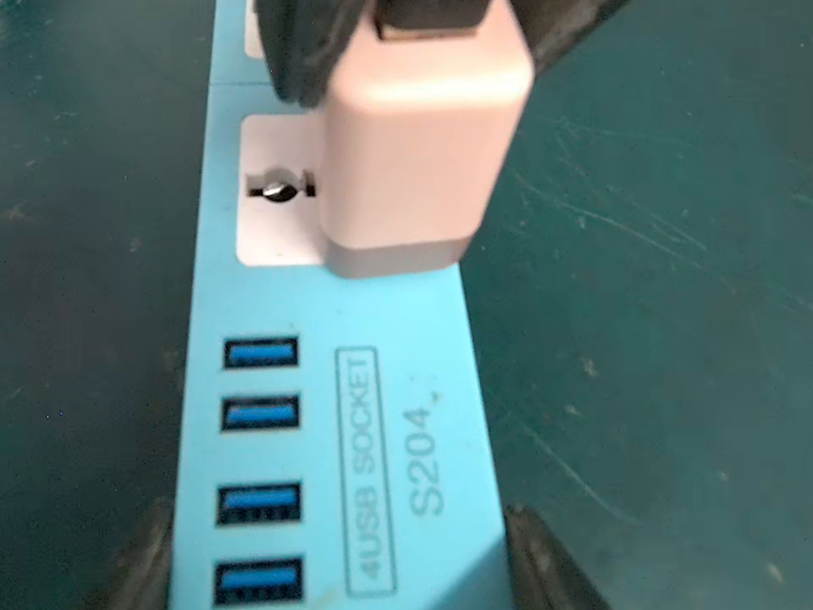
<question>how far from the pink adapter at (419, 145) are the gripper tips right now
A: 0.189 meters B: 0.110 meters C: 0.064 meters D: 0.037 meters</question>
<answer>C</answer>
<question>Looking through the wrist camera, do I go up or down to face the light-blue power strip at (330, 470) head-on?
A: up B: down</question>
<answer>A</answer>
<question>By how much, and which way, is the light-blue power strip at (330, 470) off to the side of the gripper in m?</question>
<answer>0.002 meters left</answer>
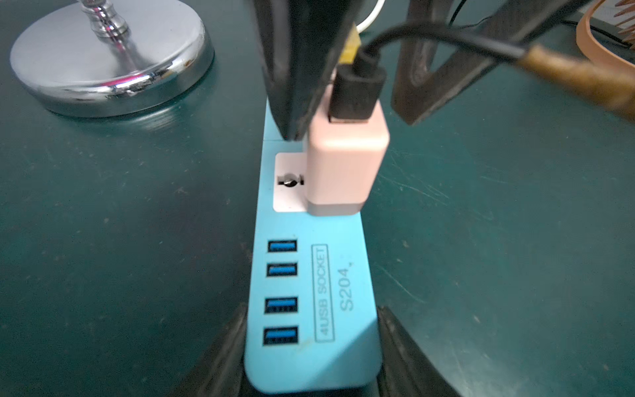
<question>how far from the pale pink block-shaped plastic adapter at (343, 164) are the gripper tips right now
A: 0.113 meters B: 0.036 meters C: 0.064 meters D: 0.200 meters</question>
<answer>C</answer>
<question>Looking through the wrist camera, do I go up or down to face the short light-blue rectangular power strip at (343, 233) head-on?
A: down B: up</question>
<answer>B</answer>
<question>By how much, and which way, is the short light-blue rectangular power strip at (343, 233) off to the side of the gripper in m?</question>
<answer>0.012 meters right</answer>
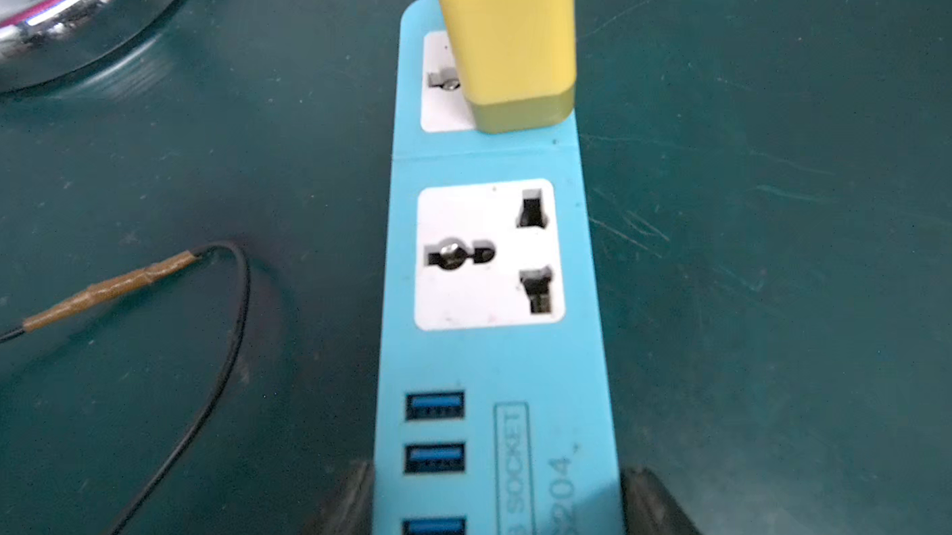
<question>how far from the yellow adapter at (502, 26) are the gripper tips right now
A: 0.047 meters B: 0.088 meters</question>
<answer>B</answer>
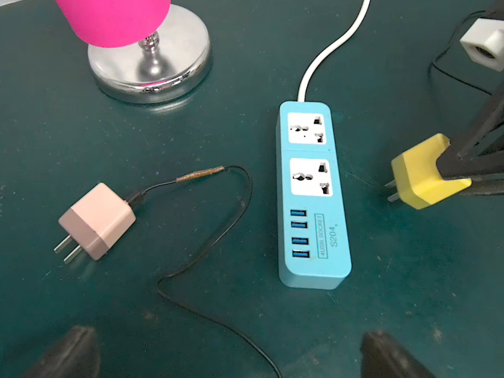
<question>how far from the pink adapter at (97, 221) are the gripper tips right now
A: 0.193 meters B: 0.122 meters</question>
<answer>A</answer>
